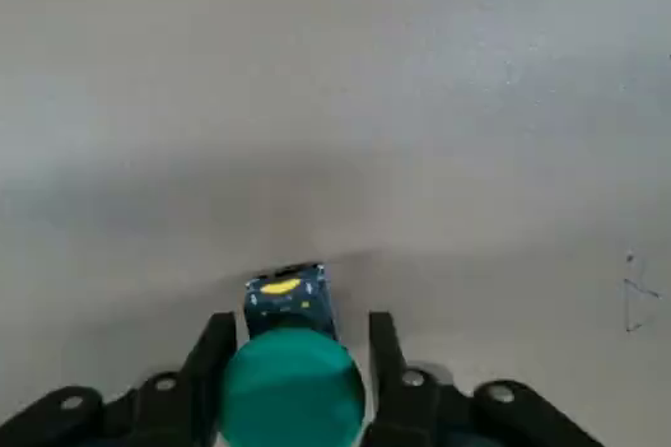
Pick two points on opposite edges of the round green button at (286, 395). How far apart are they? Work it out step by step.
True size ≈ 3.6 cm
Edge pixels: (222, 395), (363, 395)
Apparent size = 363 - 222 = 141 px
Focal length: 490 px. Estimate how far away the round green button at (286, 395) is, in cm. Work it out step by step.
Distance = focal length · true size / apparent size = 490 · 3.6 / 141 = 12.5 cm
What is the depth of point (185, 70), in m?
0.195
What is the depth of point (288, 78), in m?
0.194
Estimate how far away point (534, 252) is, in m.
0.198
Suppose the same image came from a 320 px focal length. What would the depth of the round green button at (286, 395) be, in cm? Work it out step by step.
Distance = focal length · true size / apparent size = 320 · 3.6 / 141 = 8.2 cm
